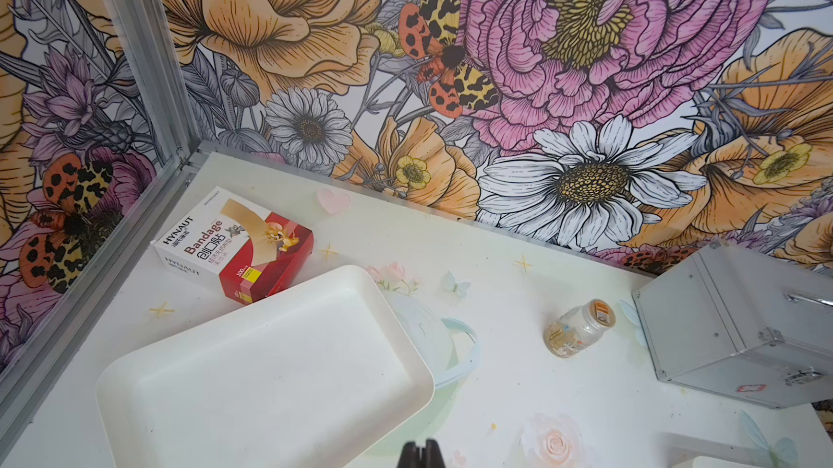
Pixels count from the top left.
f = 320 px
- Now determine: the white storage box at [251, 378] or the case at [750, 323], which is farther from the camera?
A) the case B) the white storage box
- A
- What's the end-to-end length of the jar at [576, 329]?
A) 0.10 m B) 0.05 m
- A
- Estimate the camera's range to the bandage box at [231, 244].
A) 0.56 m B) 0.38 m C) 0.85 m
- B
